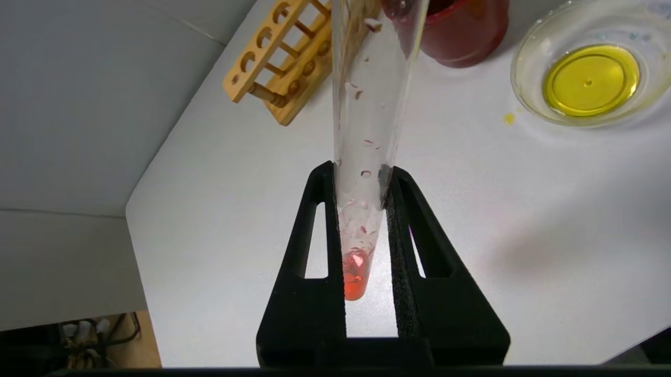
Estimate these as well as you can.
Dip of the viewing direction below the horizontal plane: 53°
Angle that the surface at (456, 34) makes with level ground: 84°
